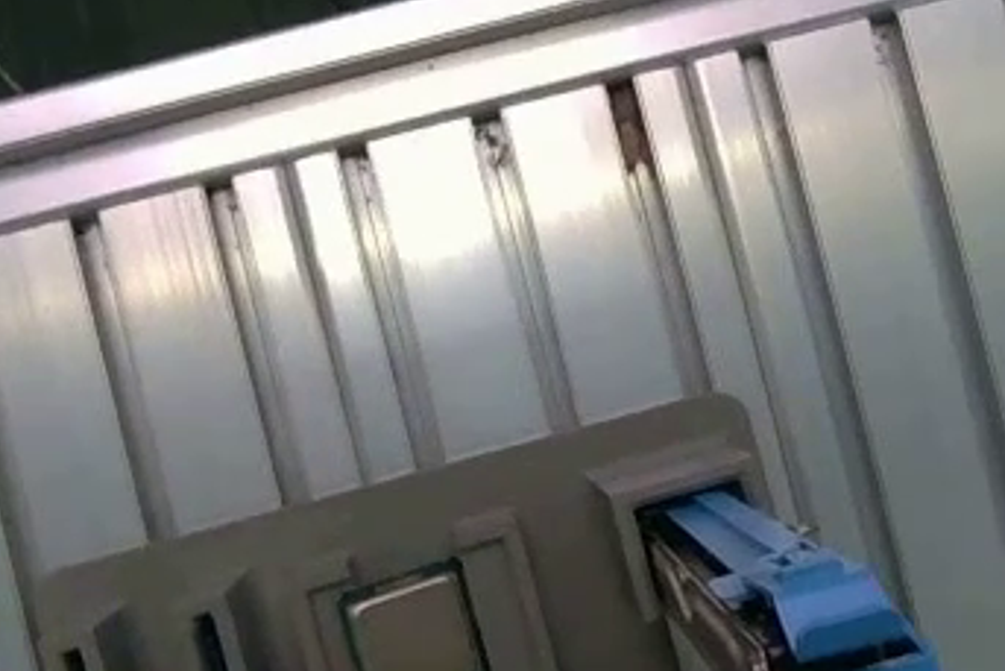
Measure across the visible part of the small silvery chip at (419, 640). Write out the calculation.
True size ≈ 3.2 cm
Endpoints: (358, 659), (473, 624)
Apparent size = √((473 - 358)² + (659 - 624)²) = 120 px
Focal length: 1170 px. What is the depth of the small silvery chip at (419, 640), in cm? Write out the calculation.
Distance = focal length × true size / apparent size = 1170 × 3.2 / 120 = 31.2 cm
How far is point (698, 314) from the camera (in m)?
0.336
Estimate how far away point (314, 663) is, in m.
0.315
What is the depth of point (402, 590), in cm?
31.7
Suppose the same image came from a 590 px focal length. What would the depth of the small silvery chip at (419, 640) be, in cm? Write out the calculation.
Distance = focal length × true size / apparent size = 590 × 3.2 / 120 = 15.7 cm
